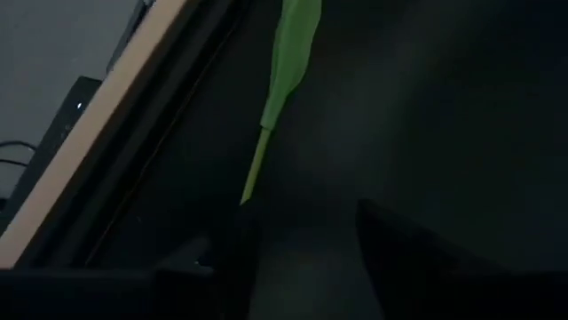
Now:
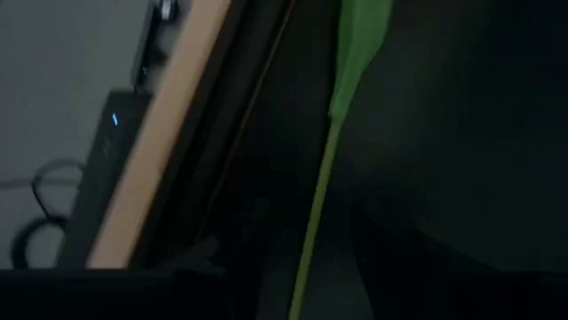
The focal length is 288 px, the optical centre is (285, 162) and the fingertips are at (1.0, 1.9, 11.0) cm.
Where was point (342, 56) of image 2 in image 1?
[273, 73]
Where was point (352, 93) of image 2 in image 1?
[280, 110]
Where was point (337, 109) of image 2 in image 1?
[266, 121]
